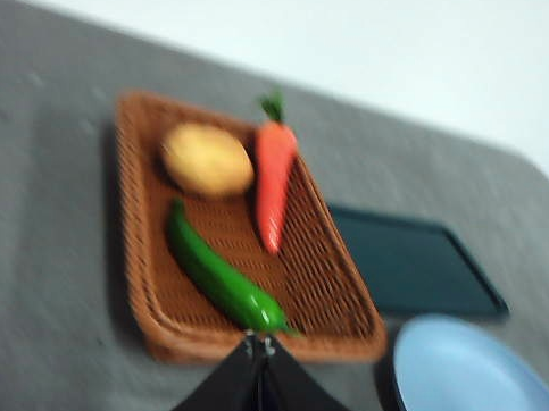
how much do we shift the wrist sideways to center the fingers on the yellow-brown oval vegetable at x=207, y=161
1.8 inches to the left
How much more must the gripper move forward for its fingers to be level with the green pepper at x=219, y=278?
~9.2 inches
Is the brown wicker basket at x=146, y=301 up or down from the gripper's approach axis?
down
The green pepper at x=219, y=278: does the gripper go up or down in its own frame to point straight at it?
down
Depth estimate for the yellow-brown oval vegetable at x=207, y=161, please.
~17.7 inches
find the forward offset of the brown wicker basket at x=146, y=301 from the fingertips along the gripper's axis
~6.3 inches
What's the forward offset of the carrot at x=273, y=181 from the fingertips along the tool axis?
~14.3 inches
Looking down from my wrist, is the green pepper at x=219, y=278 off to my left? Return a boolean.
true
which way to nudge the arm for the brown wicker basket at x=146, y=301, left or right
left
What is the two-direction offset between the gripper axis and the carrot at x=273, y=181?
0.5 inches to the right; 1.6 inches down
